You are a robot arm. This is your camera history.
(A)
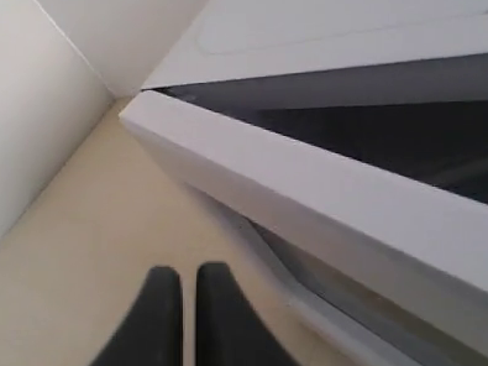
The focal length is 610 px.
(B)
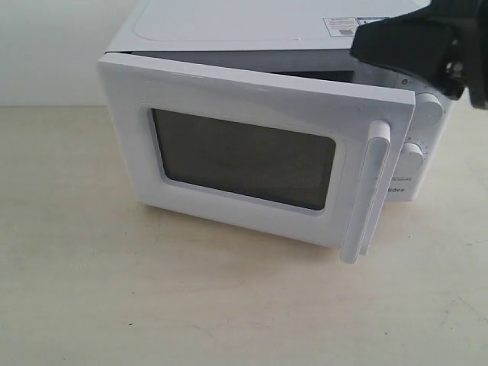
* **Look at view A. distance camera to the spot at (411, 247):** 21.7 cm
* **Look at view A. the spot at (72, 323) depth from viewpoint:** 71.6 cm
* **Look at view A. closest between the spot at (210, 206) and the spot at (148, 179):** The spot at (210, 206)
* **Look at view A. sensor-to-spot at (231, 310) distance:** 9.6 cm
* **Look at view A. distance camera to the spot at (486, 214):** 21.0 cm
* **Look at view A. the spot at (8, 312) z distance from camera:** 80.7 cm
